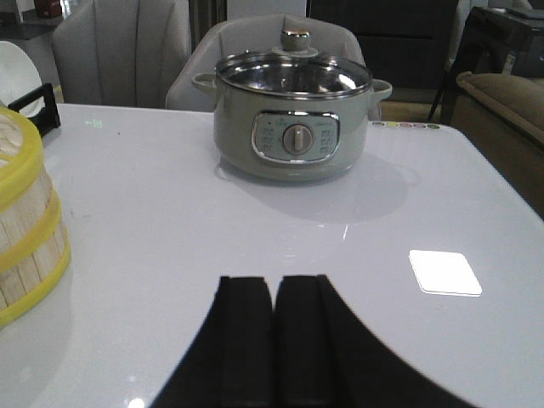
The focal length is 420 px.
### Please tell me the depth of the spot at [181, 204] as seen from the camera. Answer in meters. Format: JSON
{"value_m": 0.568}

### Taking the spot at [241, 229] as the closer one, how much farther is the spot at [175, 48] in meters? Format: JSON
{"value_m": 0.794}

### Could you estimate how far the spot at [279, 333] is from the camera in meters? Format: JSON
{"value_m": 0.095}

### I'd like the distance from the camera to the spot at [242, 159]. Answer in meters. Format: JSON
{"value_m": 0.604}

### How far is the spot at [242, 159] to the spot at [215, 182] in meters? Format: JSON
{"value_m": 0.057}

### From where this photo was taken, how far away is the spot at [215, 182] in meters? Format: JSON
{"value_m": 0.625}

